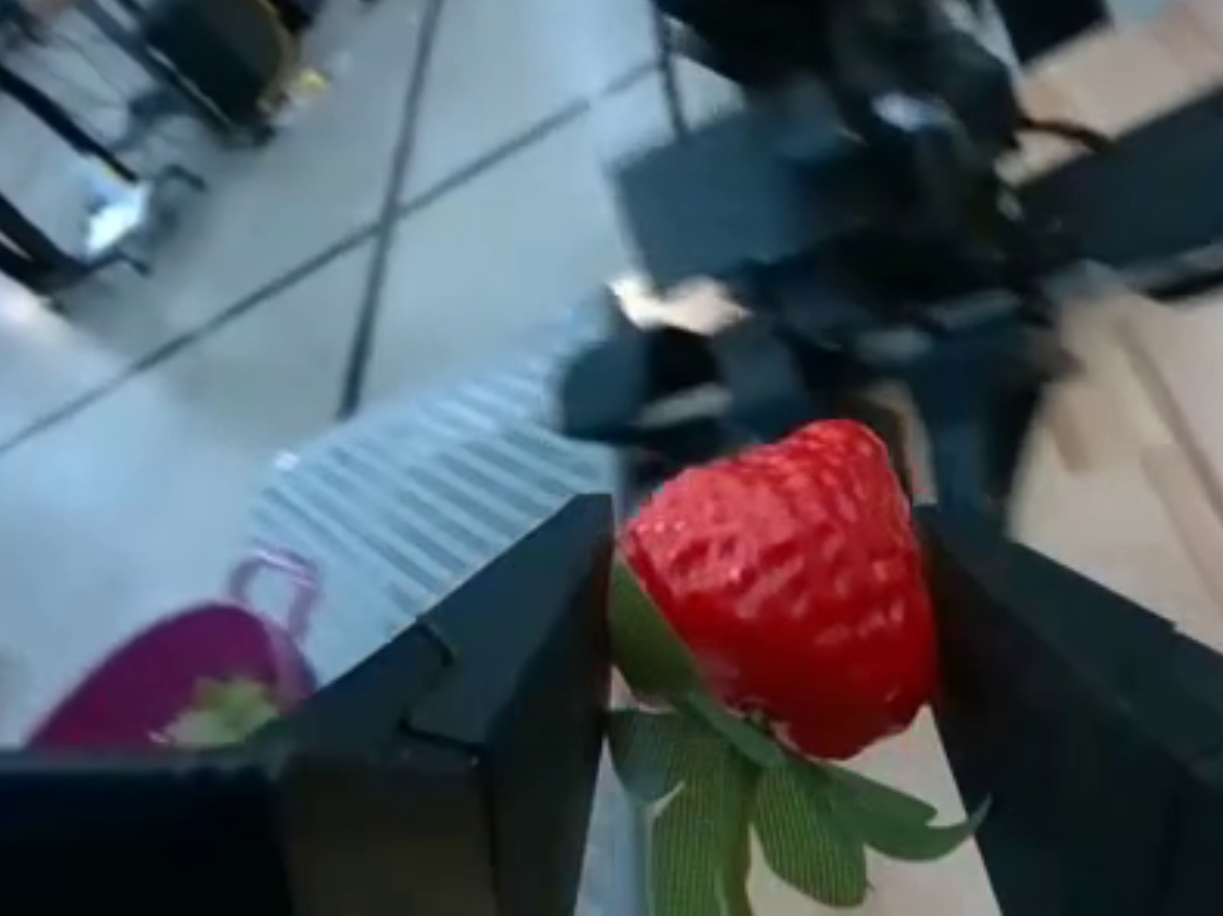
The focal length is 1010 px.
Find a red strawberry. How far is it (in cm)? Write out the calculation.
Position in the image: (771, 541)
Opposite edges: (735, 458), (856, 751)
Size in the image = √((856 - 735)² + (751 - 458)²) = 317 px
Actual size ≈ 2.7 cm
Depth = focal length × actual size / size in the image = 1010 × 2.7 / 317 = 8.6 cm
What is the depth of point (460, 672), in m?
0.068
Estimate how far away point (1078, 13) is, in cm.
71.1
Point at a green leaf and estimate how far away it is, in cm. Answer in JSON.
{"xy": [811, 849], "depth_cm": 8.8}
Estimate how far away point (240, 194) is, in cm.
376.9
